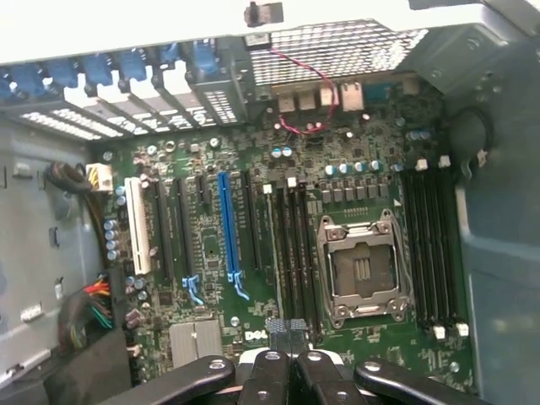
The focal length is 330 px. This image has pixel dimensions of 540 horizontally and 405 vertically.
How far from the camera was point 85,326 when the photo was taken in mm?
271

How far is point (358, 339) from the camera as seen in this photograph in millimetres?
304

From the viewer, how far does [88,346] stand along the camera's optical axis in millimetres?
240

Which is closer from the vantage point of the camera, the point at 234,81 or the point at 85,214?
the point at 234,81

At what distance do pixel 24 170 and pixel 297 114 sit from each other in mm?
216

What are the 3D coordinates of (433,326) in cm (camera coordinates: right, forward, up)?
(14.5, 29.2, -10.7)

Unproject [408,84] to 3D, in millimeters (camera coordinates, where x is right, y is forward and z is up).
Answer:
(119, 280, 103)

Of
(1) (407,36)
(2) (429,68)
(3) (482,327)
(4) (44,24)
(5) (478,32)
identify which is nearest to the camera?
(4) (44,24)

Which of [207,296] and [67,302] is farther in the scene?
[207,296]

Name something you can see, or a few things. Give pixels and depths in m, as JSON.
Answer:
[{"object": "CPU socket", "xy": [365, 266], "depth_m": 0.302}, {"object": "motherboard", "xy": [253, 151], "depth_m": 0.307}]

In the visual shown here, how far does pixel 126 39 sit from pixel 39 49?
0.042 metres

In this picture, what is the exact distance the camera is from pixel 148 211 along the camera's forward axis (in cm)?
30.8

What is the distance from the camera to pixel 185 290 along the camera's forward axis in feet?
1.010

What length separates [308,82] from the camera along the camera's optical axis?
0.888 ft

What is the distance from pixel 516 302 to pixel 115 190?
342 mm

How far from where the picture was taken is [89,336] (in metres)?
0.267

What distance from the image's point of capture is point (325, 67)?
24.6 cm

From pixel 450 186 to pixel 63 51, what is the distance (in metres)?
0.306
